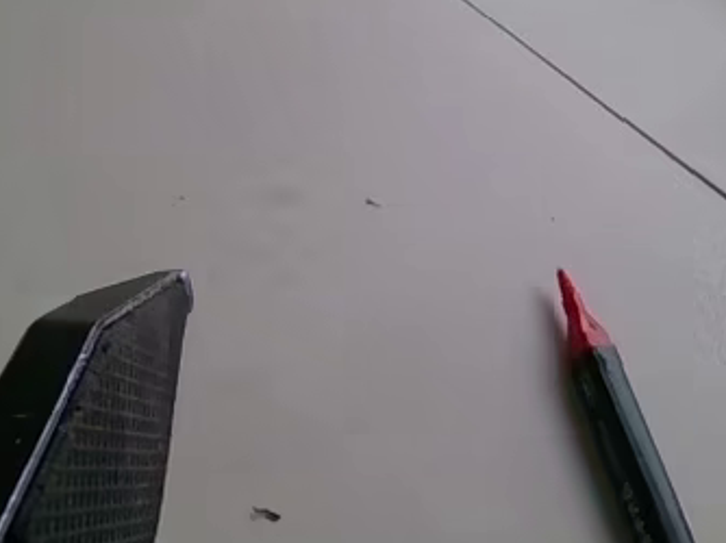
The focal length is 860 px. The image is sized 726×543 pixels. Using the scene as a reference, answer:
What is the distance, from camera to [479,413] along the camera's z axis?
204mm

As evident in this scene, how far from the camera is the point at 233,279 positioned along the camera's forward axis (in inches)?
8.64

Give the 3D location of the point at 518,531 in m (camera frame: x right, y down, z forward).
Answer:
(0.033, 0.055, 0.184)

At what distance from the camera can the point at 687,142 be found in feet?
0.96

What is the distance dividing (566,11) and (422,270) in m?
0.16

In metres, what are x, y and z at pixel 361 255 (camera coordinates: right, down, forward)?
(0.000, -0.004, 0.233)

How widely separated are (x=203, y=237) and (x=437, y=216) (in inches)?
2.67

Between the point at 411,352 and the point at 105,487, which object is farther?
the point at 411,352

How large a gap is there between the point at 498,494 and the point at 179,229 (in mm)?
106

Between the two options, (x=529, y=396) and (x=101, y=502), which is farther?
(x=529, y=396)

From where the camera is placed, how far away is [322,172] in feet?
0.83

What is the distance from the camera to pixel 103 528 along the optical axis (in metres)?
0.07

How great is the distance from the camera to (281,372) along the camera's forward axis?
20.2 centimetres

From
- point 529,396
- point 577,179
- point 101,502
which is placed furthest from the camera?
point 577,179

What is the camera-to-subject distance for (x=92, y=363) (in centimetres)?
7.4

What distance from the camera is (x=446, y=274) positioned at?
23.4cm

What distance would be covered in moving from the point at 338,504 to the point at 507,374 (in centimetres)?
5.7

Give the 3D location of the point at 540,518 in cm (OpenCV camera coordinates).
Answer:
(3.8, 5.3, 18.8)

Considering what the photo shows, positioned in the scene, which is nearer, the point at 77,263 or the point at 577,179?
the point at 77,263

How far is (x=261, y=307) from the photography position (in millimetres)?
215

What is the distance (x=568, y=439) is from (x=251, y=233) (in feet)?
0.32

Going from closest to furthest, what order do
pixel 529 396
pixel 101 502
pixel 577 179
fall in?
pixel 101 502 < pixel 529 396 < pixel 577 179
